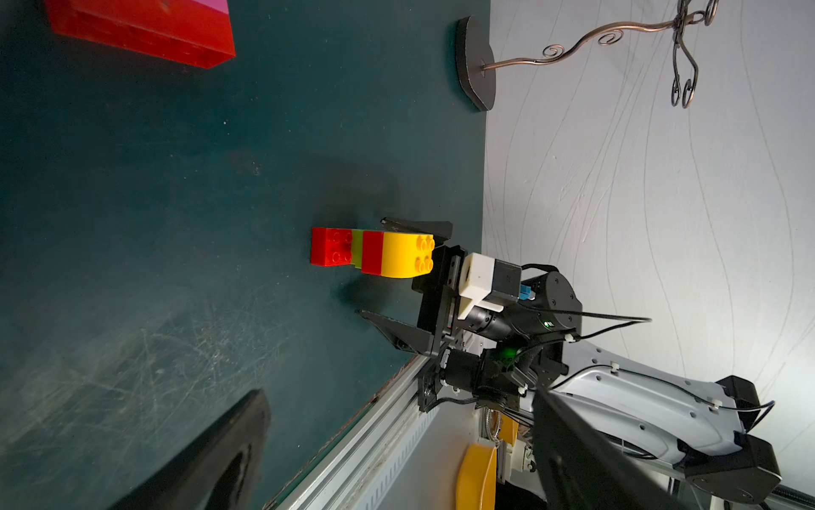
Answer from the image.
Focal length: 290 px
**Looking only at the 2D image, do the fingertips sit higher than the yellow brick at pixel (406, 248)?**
No.

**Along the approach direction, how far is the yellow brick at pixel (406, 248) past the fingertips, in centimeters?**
Approximately 12.7 centimeters.

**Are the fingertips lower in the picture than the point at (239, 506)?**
No.

